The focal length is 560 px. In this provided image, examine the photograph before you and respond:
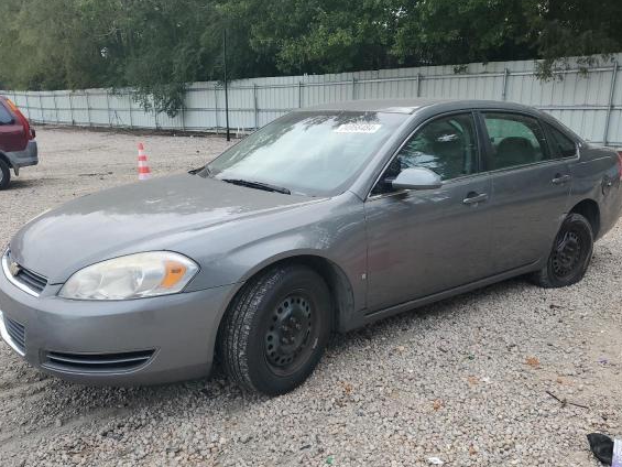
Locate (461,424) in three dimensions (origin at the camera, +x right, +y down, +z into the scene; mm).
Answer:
(788, 998, 2899)

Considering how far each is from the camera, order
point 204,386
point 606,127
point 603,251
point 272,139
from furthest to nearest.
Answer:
point 606,127 → point 603,251 → point 272,139 → point 204,386

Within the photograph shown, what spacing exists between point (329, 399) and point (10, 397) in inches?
71.2

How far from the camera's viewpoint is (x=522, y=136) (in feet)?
14.6

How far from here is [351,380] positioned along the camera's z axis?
332cm

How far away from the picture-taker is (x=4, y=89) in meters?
44.7

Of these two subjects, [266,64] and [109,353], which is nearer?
[109,353]

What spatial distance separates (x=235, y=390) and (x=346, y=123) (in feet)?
6.41

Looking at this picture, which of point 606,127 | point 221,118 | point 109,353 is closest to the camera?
point 109,353

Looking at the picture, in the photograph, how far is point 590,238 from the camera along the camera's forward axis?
16.3 ft

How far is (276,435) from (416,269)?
1.44 metres

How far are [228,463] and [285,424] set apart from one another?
1.28 feet

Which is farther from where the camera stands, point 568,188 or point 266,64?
point 266,64

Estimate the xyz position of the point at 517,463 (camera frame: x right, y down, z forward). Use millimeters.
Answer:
(971, 1077, 2600)

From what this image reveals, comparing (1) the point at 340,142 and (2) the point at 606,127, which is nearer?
(1) the point at 340,142

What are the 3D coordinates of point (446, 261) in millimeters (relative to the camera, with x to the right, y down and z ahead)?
(930, 193, 3825)

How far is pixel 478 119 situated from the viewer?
412 cm

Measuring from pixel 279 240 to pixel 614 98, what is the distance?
1365 cm

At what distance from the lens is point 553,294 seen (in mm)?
4711

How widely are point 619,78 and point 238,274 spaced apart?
550 inches

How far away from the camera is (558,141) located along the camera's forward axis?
4.72 metres

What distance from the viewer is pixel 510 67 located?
50.7ft

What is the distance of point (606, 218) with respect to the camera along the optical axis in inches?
202
